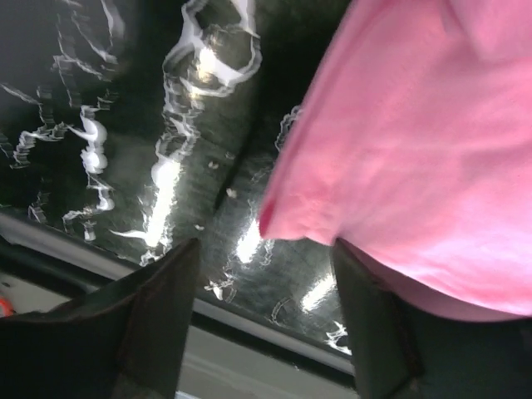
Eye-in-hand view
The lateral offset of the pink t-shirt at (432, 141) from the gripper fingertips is 5.7 centimeters to the right.
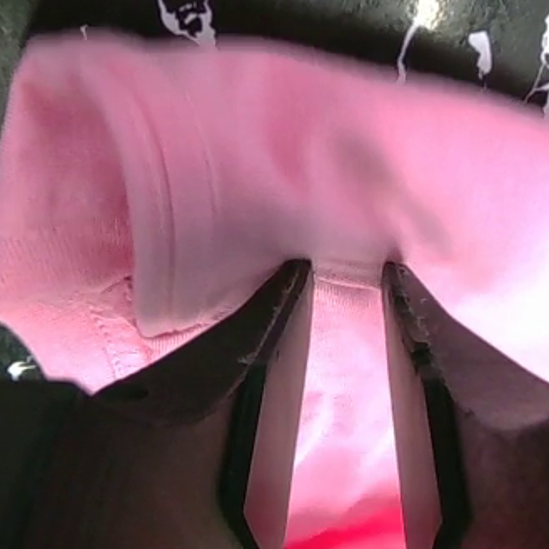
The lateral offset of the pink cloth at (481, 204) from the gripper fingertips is 3.1 centimeters to the right.
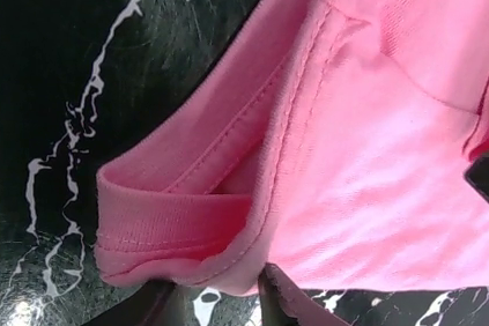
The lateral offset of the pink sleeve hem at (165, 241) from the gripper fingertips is 1.5 centimeters to the left.
